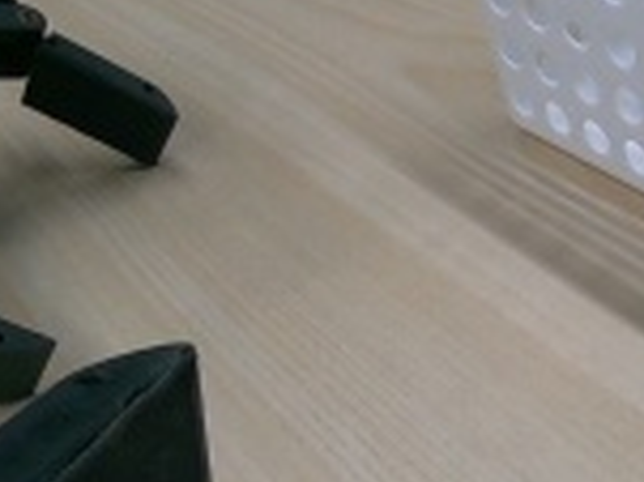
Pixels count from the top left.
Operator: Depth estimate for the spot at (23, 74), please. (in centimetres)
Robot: 29.9 centimetres
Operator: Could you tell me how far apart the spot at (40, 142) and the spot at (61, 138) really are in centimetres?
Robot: 0.7 centimetres
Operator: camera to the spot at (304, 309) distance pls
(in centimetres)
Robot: 23.3 centimetres
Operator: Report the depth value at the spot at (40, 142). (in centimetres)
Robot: 33.6 centimetres
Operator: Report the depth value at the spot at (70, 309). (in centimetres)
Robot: 26.3 centimetres
